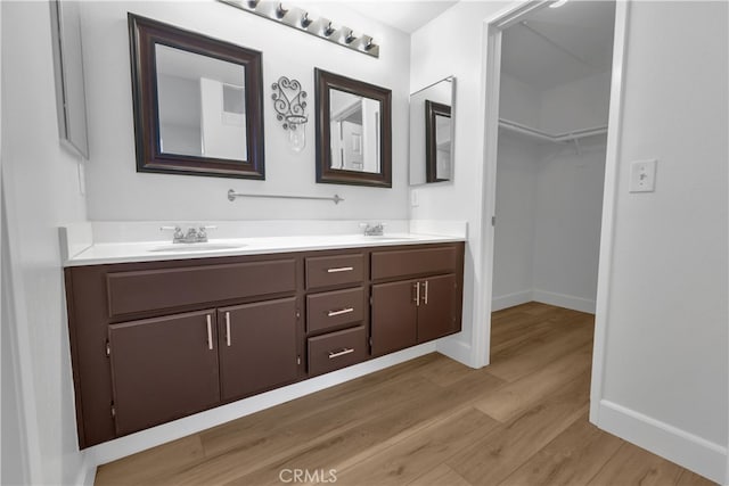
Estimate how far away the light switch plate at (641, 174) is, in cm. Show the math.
Endpoints: (643, 160), (643, 192)
Physical span ≈ 13.7 cm
Apparent span = 192 - 160 = 32 px
Focal length ≈ 320 px
Distance from the camera = focal length × physical span / apparent span = 320 × 13.7 / 32 = 137.0 cm
